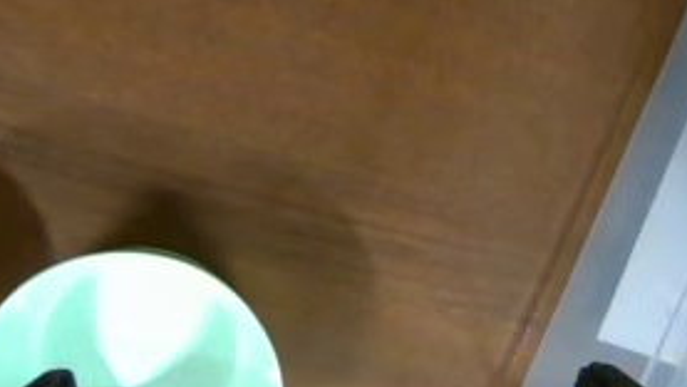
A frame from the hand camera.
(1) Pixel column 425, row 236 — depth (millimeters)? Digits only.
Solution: 367
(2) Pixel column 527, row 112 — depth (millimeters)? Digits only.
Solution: 361
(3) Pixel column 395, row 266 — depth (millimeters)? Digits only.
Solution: 368
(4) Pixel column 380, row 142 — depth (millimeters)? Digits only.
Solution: 355
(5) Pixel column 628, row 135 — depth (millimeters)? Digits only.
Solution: 369
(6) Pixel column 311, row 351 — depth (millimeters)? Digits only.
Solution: 371
